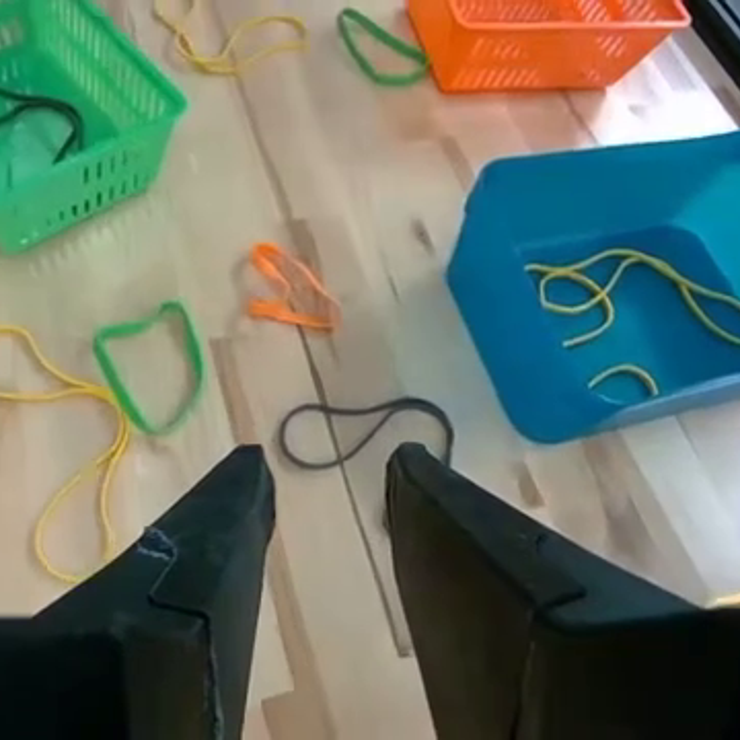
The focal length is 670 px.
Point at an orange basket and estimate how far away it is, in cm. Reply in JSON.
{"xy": [504, 44], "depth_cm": 38.2}
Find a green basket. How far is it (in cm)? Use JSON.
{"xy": [46, 48], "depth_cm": 38.5}
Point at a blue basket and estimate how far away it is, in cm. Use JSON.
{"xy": [722, 204], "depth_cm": 37.0}
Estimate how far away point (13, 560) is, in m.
0.263
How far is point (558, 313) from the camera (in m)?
0.348
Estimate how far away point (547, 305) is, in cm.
34.6
